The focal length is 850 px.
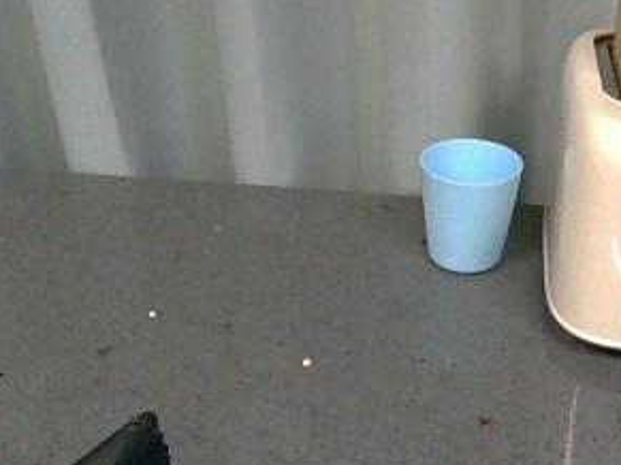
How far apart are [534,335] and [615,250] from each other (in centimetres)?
9.6

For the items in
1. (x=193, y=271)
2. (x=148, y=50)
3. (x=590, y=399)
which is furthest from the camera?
(x=148, y=50)

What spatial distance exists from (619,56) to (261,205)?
13.22 inches

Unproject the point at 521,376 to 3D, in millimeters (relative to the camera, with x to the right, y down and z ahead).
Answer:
(136, 93, 535)

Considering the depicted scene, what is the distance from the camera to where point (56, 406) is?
0.541 metres

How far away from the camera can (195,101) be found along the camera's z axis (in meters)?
0.801

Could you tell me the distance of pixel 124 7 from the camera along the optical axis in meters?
0.754

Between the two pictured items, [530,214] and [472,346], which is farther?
[530,214]

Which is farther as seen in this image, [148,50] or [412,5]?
[148,50]

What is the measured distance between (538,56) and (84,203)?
41.3cm

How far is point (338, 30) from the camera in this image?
0.729 meters

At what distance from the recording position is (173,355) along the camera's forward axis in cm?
57.9

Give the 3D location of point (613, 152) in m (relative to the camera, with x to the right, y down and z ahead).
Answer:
(0.176, -0.047, 0.479)

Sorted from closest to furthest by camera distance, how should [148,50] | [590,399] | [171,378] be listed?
1. [590,399]
2. [171,378]
3. [148,50]

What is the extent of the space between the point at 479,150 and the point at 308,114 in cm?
17.8

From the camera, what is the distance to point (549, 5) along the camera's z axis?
2.216ft

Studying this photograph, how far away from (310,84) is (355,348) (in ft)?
0.917

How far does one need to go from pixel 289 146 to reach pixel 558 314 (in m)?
0.317

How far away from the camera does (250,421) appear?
51.7cm

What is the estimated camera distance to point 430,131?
28.52 inches

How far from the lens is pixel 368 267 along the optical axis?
2.172 feet

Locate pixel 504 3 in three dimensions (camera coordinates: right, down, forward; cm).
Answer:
(15.8, -18.7, 68.6)

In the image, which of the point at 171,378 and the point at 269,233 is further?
the point at 269,233
